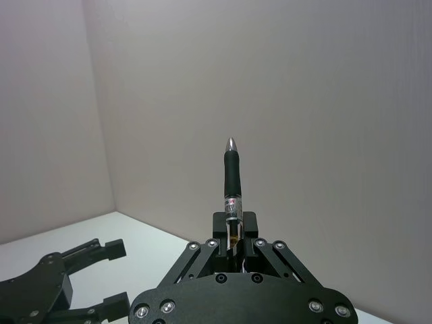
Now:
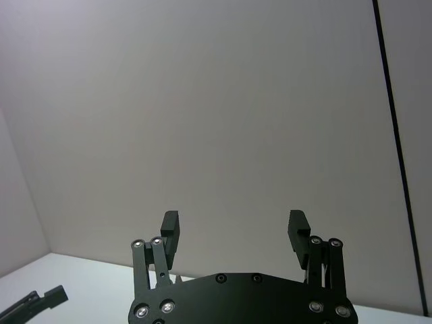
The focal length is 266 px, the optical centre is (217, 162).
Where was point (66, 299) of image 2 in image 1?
[124, 254]
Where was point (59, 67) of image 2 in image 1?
[149, 29]
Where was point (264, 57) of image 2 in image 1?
[395, 10]
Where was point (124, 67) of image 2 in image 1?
[213, 28]
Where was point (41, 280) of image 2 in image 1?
[104, 232]
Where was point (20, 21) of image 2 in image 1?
out of view
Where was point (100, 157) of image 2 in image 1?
[174, 124]
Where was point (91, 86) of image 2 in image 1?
[176, 49]
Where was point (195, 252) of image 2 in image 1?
hidden
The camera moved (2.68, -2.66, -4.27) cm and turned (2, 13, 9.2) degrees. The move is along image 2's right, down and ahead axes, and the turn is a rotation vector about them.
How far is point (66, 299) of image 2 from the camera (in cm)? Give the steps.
Same point in image 1: (124, 254)
Lens distortion: small
Without the rotation = (124, 254) rotated by (-2, -13, -9.2) degrees = (67, 296)
Parallax in y = 296 − 299 = -3 px, too small to triangulate
Estimated depth ≈ 29.5 cm
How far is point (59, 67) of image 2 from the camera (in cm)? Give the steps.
Same point in image 1: (149, 29)
Lens distortion: small
Without the rotation = (149, 29) rotated by (-2, -13, -9.2) degrees = (59, 46)
Parallax in y = 46 − 67 = -21 px
Pixels from centre = 46 − 162 = -116 px
Depth = (focal length × move down − pixels from centre × move ahead) ÷ parallax = (266 × (-2.66) − (-116) × (-4.27)) ÷ (-21) = (-707.56 − 495.32) ÷ (-21) = -1202.88 ÷ (-21) = 57.3 cm
